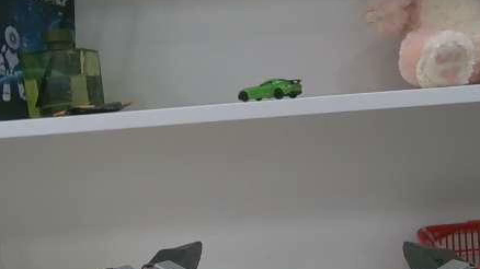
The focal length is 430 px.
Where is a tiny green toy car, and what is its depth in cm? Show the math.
Location: (270, 90)
Edges: (239, 92), (302, 86)
Apparent size = √((302 − 239)² + (92 − 86)²) = 63 px
Physical size ≈ 7.9 cm
Distance = focal length × physical size / apparent size = 430 × 7.9 / 63 = 53.9 cm
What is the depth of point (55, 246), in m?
0.744
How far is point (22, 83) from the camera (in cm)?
57.4
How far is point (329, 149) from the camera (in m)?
0.714
